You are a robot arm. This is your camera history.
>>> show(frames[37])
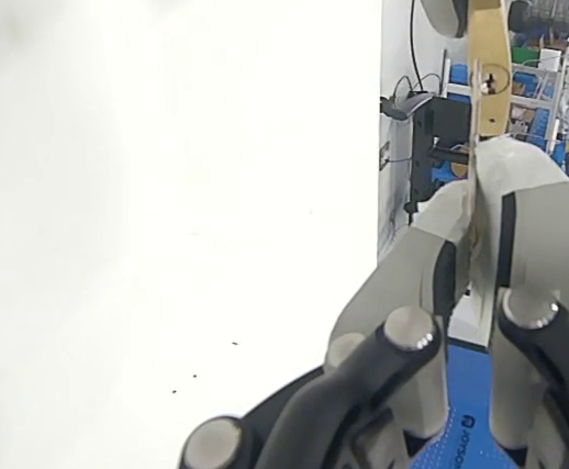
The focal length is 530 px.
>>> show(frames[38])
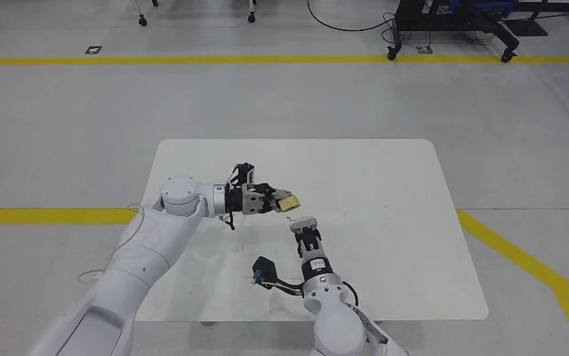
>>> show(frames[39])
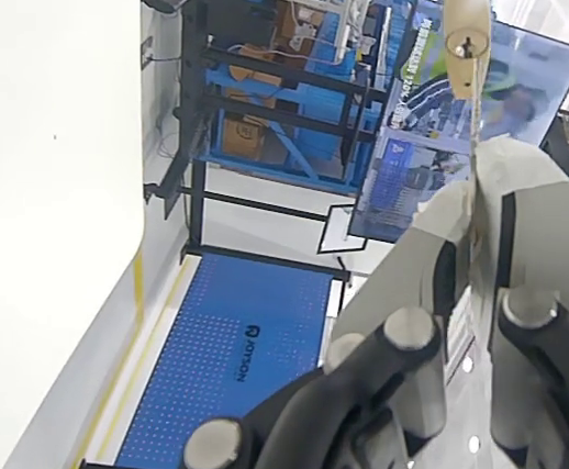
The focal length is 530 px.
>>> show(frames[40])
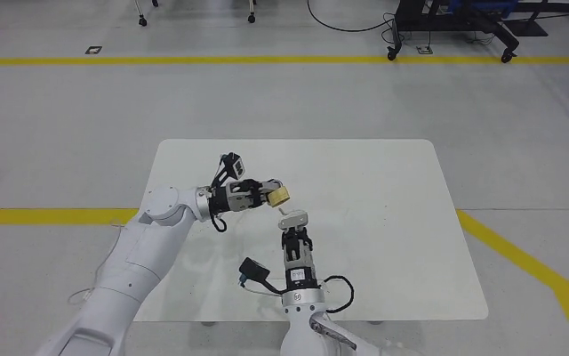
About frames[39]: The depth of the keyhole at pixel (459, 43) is 4.8 in.
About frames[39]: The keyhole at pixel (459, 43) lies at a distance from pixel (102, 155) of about 20.1 in.
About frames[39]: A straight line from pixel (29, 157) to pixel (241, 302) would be 117.8 in long.
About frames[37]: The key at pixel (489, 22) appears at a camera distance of 5.0 in.
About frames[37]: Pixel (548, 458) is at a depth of 3.1 in.
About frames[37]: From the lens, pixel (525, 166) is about 3.9 in away.
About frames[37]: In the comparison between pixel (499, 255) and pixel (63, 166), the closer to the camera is pixel (499, 255).
